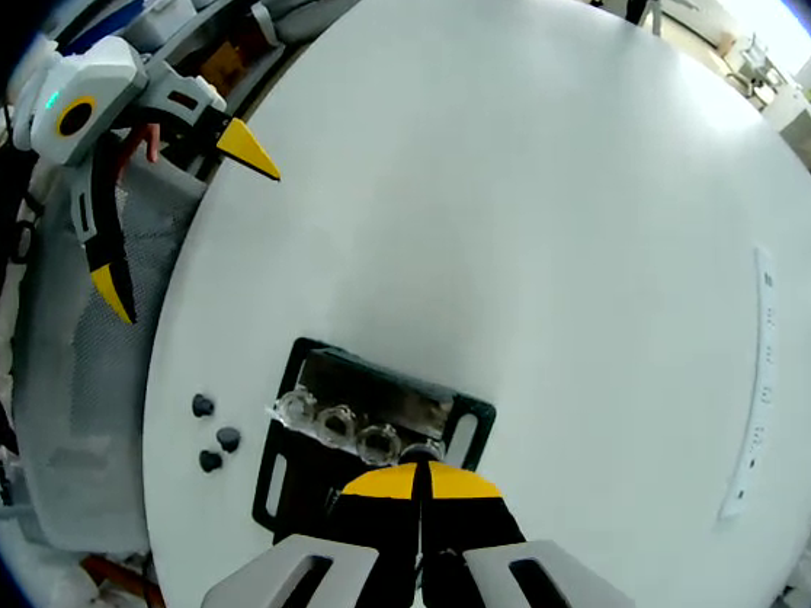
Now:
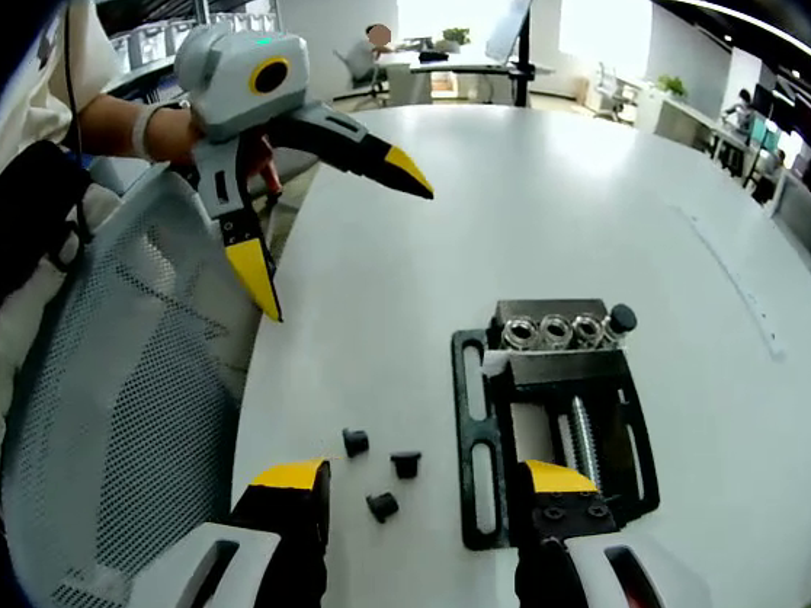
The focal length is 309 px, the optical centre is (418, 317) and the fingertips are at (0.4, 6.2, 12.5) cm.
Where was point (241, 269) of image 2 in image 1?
[99, 292]
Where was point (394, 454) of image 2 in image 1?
[224, 429]
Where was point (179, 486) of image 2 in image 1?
[122, 378]
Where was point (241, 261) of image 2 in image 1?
[100, 283]
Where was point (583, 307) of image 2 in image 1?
[409, 405]
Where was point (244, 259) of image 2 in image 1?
[102, 282]
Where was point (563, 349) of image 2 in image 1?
[340, 446]
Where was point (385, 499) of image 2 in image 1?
[211, 459]
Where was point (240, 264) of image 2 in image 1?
[100, 286]
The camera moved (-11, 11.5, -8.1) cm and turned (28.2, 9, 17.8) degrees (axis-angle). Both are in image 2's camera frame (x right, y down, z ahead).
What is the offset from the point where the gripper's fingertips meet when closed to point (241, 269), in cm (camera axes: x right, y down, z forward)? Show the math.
Match in image 1: (99, 292)
Lens distortion: too large to triangulate
Estimated depth ~ 14.5 cm
Right of the camera ~ -9.5 cm
Down from the camera ~ -2.6 cm
Offset = (right, down, depth) - fingertips = (-9.5, -2.6, 14.5) - (0.4, 6.2, 12.5) = (-9.9, -8.8, 2.0) cm
Between the fingers? no
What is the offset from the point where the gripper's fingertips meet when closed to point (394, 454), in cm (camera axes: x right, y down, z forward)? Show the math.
Match in image 1: (224, 429)
Lens distortion: too large to triangulate
Estimated depth ~ 16.8 cm
Right of the camera ~ -1.4 cm
Down from the camera ~ 8.0 cm
Offset = (right, down, depth) - fingertips = (-1.4, 8.0, 16.8) - (0.4, 6.2, 12.5) = (-1.8, 1.8, 4.3) cm
Between the fingers? no
